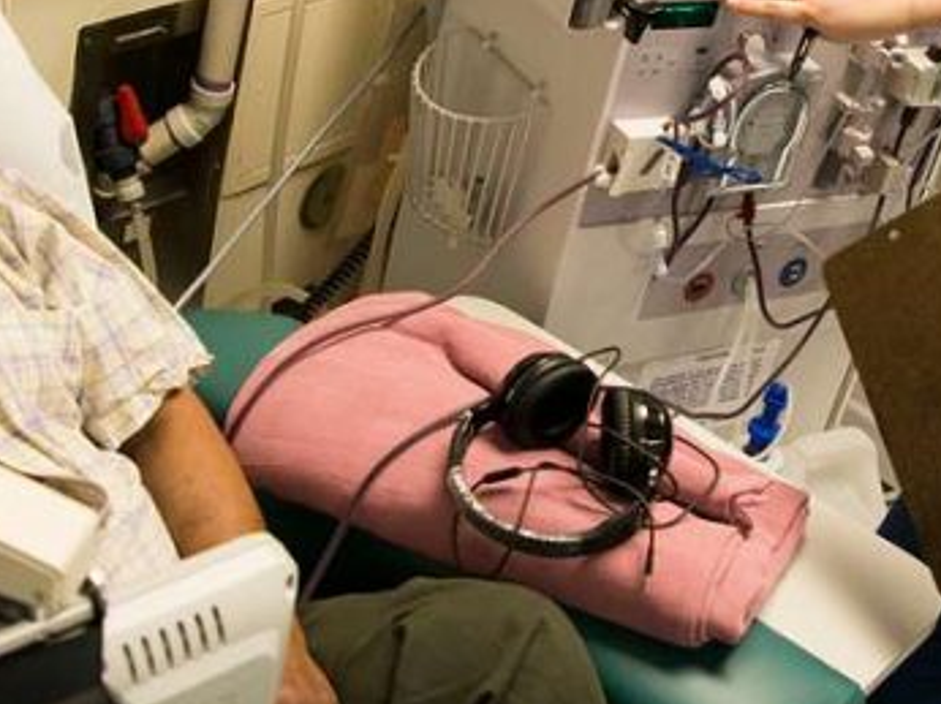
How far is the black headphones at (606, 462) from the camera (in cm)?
154.8
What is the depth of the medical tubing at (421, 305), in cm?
163.0
